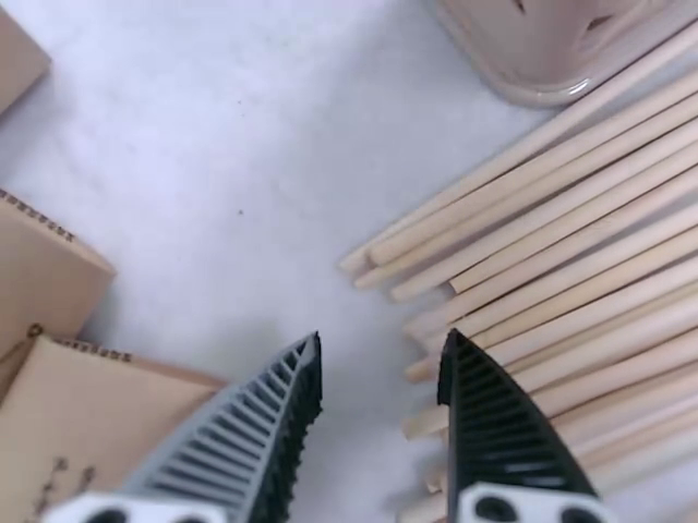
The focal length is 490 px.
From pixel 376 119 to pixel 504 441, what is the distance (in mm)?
120

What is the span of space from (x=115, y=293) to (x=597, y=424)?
170 millimetres

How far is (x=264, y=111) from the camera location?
0.182 meters

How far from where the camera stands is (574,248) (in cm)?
15.7

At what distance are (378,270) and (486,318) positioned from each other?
3.9 cm

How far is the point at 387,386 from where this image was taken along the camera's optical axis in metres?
0.168

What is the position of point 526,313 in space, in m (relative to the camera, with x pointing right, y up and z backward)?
(0.057, -0.016, -0.159)

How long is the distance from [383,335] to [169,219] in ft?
0.294

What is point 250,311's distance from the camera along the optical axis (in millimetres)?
176

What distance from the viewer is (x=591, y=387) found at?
5.99 inches

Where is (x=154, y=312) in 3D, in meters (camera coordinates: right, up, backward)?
(-0.071, -0.018, -0.181)

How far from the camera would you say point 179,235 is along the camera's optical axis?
182mm

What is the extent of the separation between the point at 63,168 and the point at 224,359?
0.322ft

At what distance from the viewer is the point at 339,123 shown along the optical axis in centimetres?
17.8

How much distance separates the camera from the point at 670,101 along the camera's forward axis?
0.155 metres

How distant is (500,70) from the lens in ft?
0.548

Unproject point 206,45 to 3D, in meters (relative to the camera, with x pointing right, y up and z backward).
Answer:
(-0.054, 0.083, -0.188)

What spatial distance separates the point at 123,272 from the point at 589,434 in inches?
6.59
